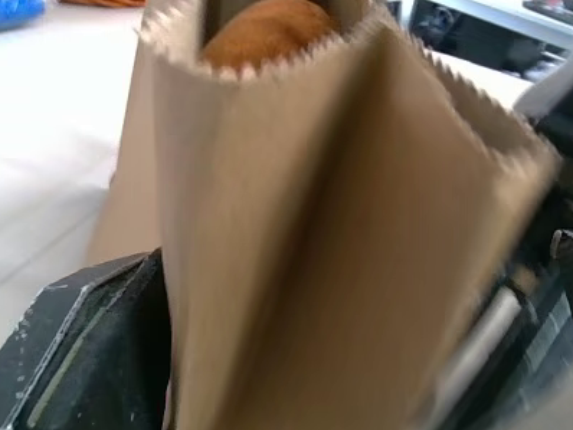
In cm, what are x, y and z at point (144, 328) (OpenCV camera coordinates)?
(-1.8, 1.5, 7.4)

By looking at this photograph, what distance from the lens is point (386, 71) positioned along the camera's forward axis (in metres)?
0.071

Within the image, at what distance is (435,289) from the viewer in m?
0.073

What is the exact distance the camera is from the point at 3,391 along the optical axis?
59 mm

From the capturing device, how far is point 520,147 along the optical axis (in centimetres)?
6.7

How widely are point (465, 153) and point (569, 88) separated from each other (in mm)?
99

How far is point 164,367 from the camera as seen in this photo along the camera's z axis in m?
0.080

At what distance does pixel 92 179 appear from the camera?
0.296 meters

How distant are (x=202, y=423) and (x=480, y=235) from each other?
0.167 feet

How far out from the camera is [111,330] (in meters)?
0.066

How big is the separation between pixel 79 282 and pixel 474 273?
50mm

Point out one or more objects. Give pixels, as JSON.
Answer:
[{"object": "brown bear toy", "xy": [267, 32]}]

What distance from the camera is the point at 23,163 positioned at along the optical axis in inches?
11.69

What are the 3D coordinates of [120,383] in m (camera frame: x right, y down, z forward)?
(-0.019, 0.020, 0.067)

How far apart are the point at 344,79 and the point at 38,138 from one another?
293 mm
